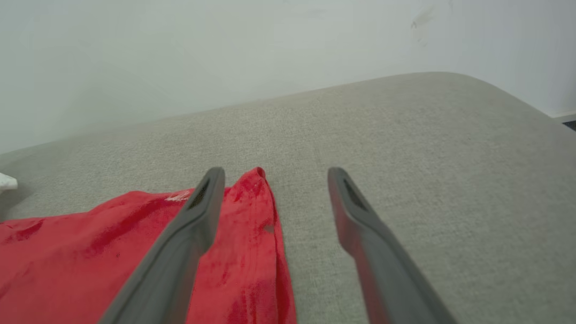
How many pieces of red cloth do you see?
One.

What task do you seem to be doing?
I seem to be handling a red cloth on a grey surface, perhaps to fold or move it.

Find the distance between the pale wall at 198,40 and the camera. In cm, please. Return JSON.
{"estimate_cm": 49.3}

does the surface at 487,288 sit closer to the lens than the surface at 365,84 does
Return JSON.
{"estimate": true}

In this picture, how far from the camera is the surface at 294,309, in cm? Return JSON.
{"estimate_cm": 14.8}

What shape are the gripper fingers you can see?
They are long and narrow, tapering to rounded tips.

